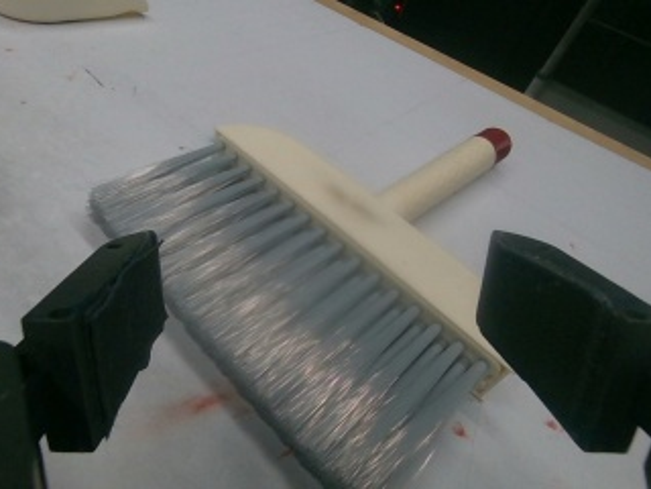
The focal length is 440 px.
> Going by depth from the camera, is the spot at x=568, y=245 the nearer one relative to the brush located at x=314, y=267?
no
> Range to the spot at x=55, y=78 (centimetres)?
The camera is separated from the spot at x=55, y=78 by 23.6 centimetres.
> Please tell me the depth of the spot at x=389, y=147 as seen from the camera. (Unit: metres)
The estimated depth of the spot at x=389, y=147 from the camera is 0.286 metres.
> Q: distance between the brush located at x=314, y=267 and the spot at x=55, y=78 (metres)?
In the real scene, the brush located at x=314, y=267 and the spot at x=55, y=78 are separated by 0.192 metres, point to point.
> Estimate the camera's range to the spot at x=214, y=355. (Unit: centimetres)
From the viewpoint of this photo, the spot at x=214, y=355 is 14.2 centimetres away.
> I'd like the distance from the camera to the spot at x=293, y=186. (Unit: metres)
Along the camera's viewing axis, the spot at x=293, y=186 is 0.190 metres out.
